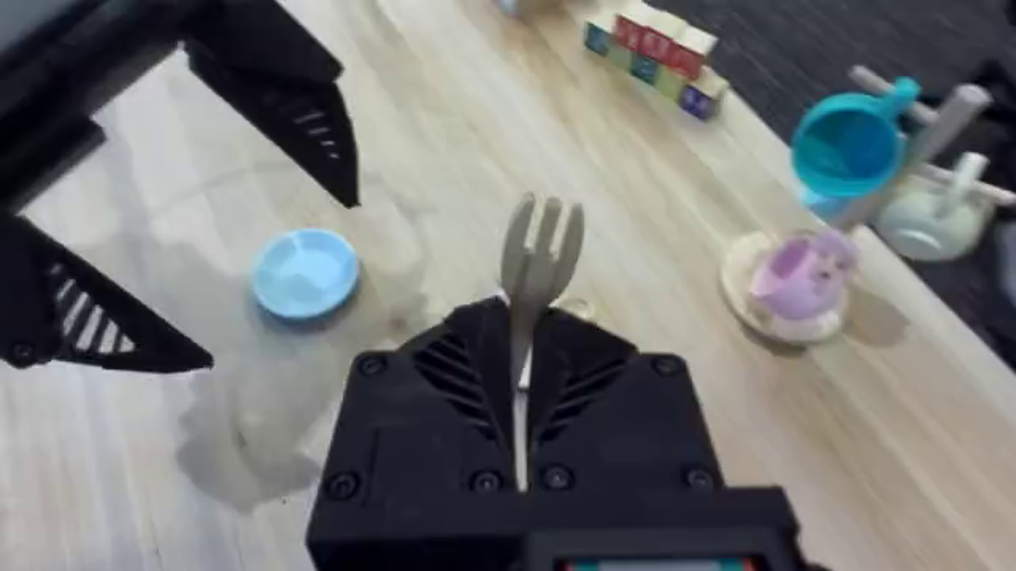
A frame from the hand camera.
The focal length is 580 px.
[request] Teleop here, how wide is the blue plate so I can set the jaws?
[reply] ~81 millimeters
[request] Please tell me whether the blue cup or the blue plate is farther from the camera.
[reply] The blue plate
[request] What distance separates the blue cup at (851, 135) from the blue plate at (307, 272)?
[reply] ~384 millimeters
